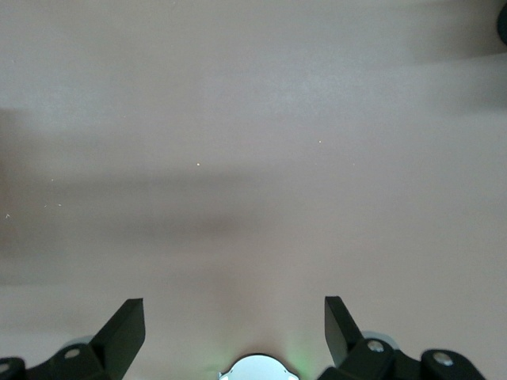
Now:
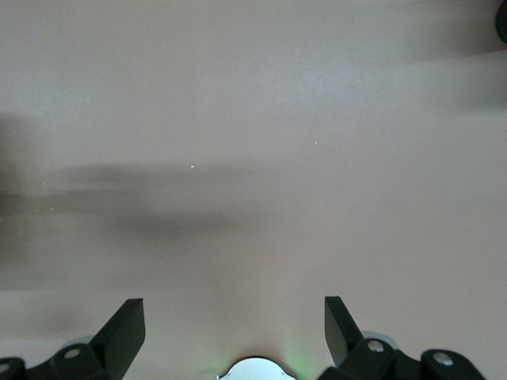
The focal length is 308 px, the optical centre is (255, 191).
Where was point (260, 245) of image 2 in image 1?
[263, 242]
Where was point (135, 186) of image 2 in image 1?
[141, 183]
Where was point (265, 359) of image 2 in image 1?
[268, 356]
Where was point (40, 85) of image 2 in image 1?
[50, 84]
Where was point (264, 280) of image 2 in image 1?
[267, 278]
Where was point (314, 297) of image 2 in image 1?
[315, 297]
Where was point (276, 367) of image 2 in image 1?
[278, 365]
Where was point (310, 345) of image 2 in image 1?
[312, 343]
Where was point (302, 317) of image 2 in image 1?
[304, 316]
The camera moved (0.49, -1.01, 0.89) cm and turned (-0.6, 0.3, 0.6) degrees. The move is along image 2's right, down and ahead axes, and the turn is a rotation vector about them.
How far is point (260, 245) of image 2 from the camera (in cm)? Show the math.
Same point in image 1: (263, 242)
Lens distortion: small
With the camera's turn undone = (263, 242) rotated by (0.6, -0.3, -0.6) degrees = (262, 239)
Parallax in y = 239 - 245 = -6 px, too small to triangulate
Estimated depth ≈ 64.7 cm
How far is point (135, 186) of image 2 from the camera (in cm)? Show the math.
Same point in image 1: (141, 183)
Lens distortion: small
With the camera's turn undone = (141, 183) rotated by (0.6, -0.3, -0.6) degrees = (139, 181)
Parallax in y = 181 - 186 = -5 px, too small to triangulate
Estimated depth ≈ 62.6 cm
